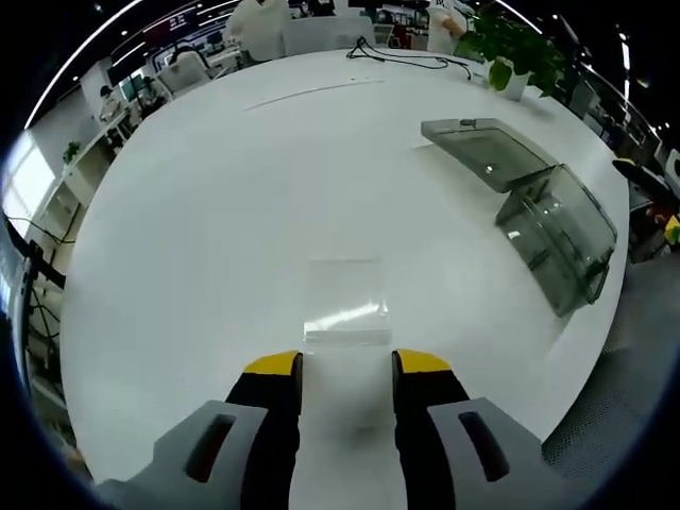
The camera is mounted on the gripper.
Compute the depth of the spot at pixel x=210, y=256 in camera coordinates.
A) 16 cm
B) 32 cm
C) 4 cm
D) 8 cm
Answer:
A
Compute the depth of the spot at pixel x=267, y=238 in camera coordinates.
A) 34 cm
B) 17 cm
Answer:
B
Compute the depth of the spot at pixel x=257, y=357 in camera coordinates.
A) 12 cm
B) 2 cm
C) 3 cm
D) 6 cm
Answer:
A
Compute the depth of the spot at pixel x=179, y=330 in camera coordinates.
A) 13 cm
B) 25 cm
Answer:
A
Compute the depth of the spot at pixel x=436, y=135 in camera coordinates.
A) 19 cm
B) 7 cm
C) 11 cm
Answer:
A
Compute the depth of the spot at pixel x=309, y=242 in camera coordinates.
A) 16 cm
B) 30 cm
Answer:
A
